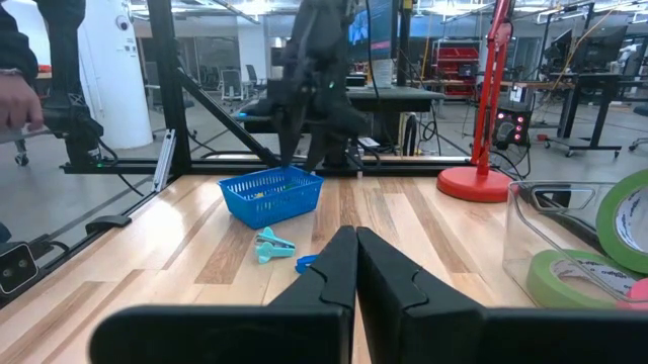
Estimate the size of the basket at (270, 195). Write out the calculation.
Actual size ≈ 15.8 cm
Opposite edges: (227, 207), (321, 184)
Size in pixels = √((321 − 227)² + (207 − 184)²) = 97 px
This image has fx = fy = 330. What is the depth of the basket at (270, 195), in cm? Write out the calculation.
Depth = focal length × actual size ÷ size in pixels = 330 × 15.8 ÷ 97 = 53.8 cm
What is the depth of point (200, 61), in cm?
414.1
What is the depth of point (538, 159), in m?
3.537
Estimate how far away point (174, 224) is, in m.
0.527
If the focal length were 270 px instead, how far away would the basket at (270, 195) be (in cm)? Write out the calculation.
Depth = focal length × actual size ÷ size in pixels = 270 × 15.8 ÷ 97 = 44.0 cm
